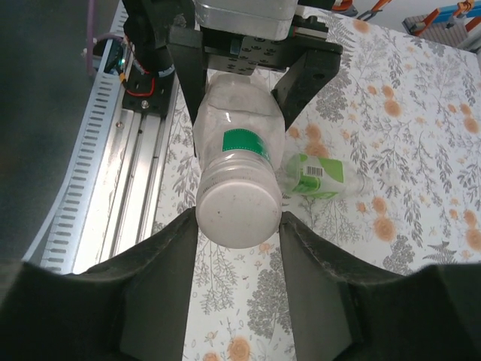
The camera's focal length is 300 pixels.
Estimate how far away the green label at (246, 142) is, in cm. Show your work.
Actual span ≈ 2.5 cm
Edge pixels: (223, 137), (266, 147)
Span in pixels = √((266 − 223)² + (147 − 137)²) = 44 px
Depth = focal length × actual span ÷ span in pixels = 300 × 2.5 ÷ 44 = 17.0 cm
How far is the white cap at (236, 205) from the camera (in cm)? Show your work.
Actual span ≈ 3.8 cm
Edge pixels: (197, 205), (281, 205)
Span in pixels = 281 − 197 = 84 px
Depth = focal length × actual span ÷ span in pixels = 300 × 3.8 ÷ 84 = 13.6 cm
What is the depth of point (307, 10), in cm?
64.7
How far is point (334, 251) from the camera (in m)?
0.09
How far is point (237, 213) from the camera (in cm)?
13.2
